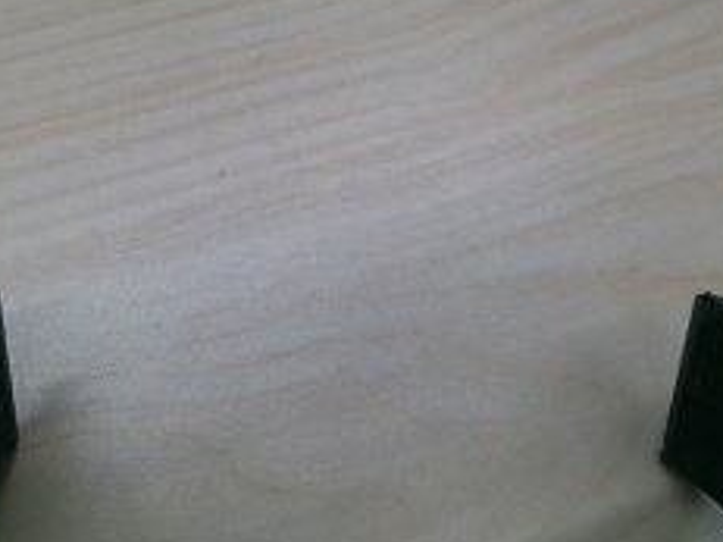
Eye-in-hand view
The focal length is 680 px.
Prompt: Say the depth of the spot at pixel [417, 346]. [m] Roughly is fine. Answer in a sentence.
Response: Seen from the camera, the spot at pixel [417, 346] lies at a depth of 0.10 m.

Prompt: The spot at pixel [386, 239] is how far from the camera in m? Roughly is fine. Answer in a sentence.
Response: Seen from the camera, the spot at pixel [386, 239] lies at a depth of 0.11 m.

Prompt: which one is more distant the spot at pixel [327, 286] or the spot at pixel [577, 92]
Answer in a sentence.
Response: Of the spot at pixel [327, 286] and the spot at pixel [577, 92], the one sitting further away is the spot at pixel [577, 92].

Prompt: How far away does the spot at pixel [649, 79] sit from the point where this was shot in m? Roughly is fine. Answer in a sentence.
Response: The distance between the lens and the spot at pixel [649, 79] is 0.14 m.

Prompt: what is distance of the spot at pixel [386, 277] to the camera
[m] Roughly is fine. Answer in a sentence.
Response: The distance between the lens and the spot at pixel [386, 277] is 0.11 m.

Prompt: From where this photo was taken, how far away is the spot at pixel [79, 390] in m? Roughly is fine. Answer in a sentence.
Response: From where the picture was taken, the spot at pixel [79, 390] is about 0.10 m away.

